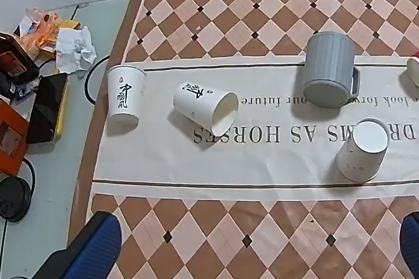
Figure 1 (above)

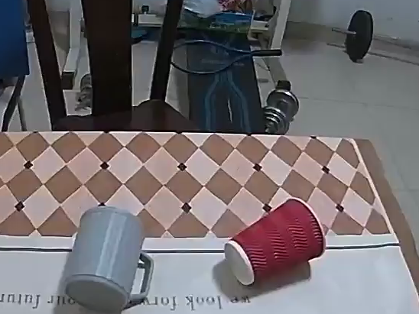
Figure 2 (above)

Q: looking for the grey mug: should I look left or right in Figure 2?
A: left
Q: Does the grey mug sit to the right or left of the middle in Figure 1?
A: right
